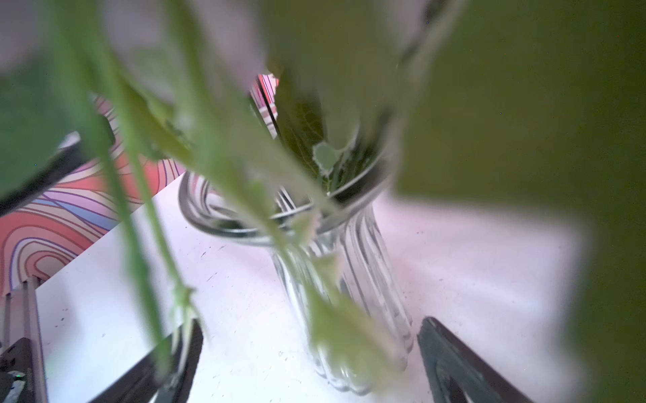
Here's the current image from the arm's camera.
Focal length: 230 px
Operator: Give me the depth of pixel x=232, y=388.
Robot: Roughly 23.2 centimeters.
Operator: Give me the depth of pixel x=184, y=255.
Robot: Roughly 39.8 centimeters.
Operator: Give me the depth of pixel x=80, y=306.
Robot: Roughly 38.8 centimeters.
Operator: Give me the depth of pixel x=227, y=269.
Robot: Roughly 34.5 centimeters.
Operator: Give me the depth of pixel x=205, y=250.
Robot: Roughly 39.0 centimeters.
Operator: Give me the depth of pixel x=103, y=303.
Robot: Roughly 37.5 centimeters.
